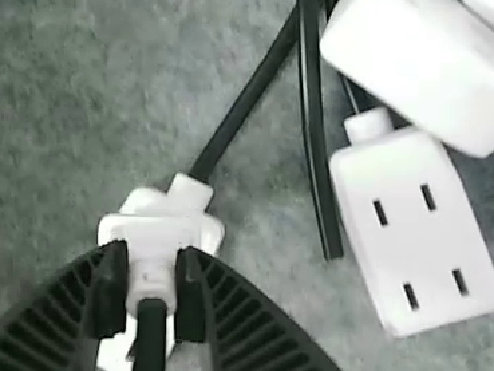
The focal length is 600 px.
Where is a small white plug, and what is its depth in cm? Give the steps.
Pixel: (403, 38)
Edges: (404, 115), (474, 18)
Span in the image = sqrt((474 - 404)**2 + (115 - 18)**2) = 120 px
Actual span ~ 2.7 cm
Depth = focal length * actual span / span in the image = 600 * 2.7 / 120 = 13.5 cm
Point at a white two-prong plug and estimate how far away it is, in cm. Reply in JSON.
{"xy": [159, 223], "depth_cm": 13.9}
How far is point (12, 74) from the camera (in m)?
0.18
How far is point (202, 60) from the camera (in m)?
0.17
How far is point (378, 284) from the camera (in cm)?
14.9
